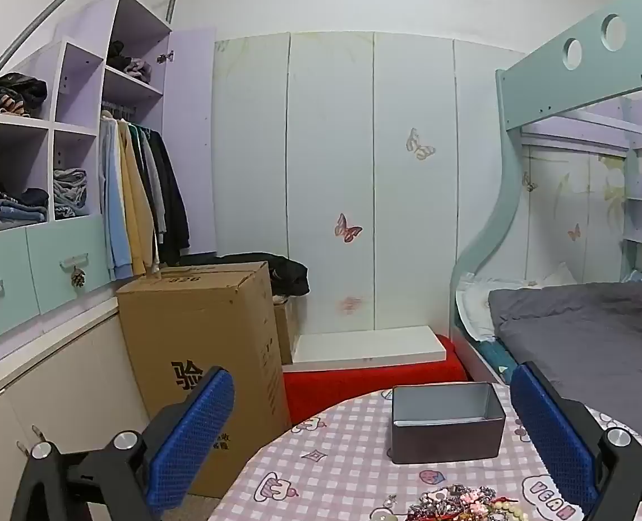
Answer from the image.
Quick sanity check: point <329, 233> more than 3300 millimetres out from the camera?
No.
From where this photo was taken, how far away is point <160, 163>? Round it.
130 centimetres.
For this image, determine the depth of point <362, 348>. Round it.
144 centimetres.
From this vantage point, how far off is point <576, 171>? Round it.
141 centimetres.
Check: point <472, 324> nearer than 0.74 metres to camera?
No.
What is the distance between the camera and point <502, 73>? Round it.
130 centimetres.
